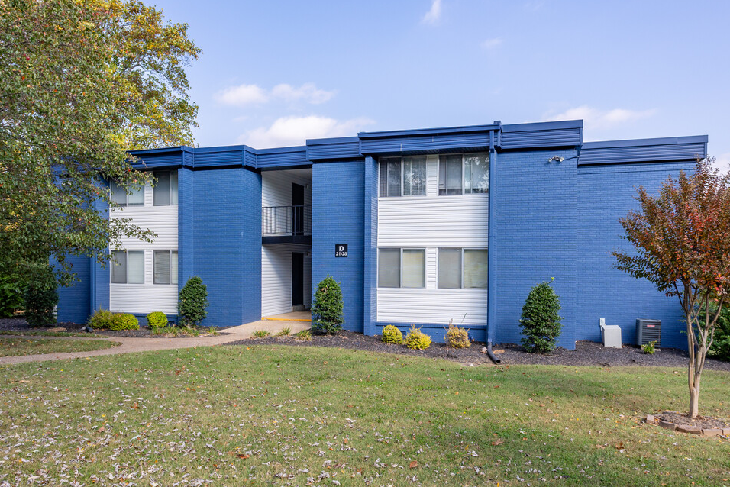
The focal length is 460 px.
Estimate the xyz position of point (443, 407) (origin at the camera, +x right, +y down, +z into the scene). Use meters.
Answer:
(1.12, 2.35, 6.57)

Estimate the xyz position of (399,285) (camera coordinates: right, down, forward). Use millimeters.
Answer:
(1006, 1191, 13214)

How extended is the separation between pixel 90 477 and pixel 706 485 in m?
5.64

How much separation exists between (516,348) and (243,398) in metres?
7.47

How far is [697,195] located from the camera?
594cm

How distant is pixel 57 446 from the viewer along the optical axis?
16.7 feet

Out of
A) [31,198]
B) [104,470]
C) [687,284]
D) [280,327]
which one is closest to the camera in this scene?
[104,470]

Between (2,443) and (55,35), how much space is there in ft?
25.8

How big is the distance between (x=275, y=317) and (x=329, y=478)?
1226cm

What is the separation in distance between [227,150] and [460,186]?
7.48 metres

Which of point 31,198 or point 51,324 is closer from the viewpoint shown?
point 31,198

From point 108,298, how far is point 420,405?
13.2m

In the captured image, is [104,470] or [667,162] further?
[667,162]

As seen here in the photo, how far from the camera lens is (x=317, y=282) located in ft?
45.2

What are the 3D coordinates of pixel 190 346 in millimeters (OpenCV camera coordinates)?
(-4217, 2511, 11402)

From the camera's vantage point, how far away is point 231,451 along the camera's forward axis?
4.98 meters

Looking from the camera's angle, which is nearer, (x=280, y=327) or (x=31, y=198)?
(x=31, y=198)

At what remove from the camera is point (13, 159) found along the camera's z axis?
8.57 m

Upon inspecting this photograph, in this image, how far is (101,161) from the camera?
11744 mm

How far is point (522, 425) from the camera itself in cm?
581

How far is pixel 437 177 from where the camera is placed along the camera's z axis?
13.0 m

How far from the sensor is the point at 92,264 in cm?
1593

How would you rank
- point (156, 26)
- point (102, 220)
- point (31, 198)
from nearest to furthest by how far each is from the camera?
1. point (31, 198)
2. point (102, 220)
3. point (156, 26)
